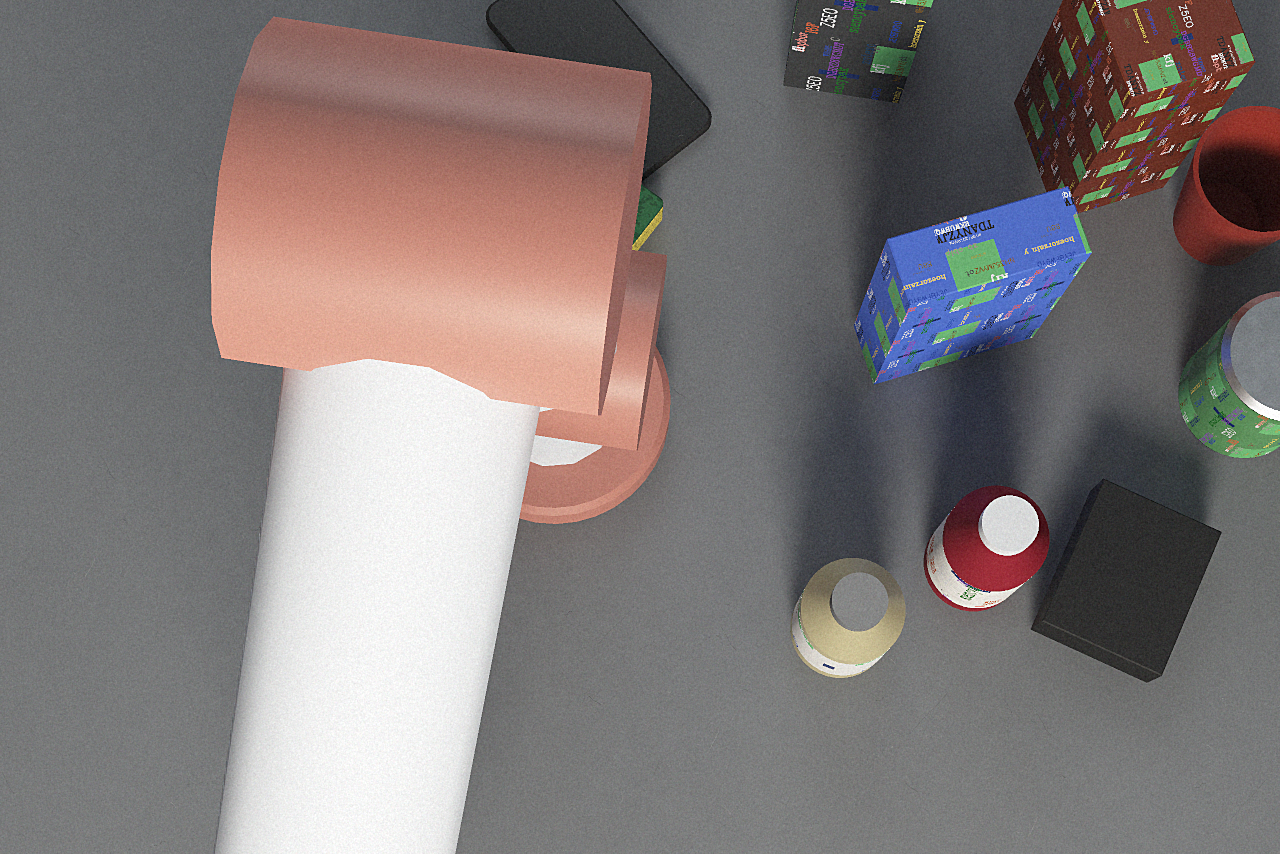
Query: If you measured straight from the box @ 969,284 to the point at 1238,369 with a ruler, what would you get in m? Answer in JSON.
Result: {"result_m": 0.17}
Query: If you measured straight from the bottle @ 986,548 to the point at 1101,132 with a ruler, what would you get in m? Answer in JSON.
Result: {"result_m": 0.24}
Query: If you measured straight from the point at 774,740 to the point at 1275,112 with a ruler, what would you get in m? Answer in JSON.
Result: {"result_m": 0.46}
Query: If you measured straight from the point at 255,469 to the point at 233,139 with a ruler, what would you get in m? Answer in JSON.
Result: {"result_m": 0.74}
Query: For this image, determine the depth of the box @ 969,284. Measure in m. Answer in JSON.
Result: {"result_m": 1.21}
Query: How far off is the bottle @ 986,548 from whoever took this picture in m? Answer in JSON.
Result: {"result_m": 1.24}
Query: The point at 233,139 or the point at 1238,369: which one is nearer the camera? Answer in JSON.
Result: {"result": "point at 233,139"}
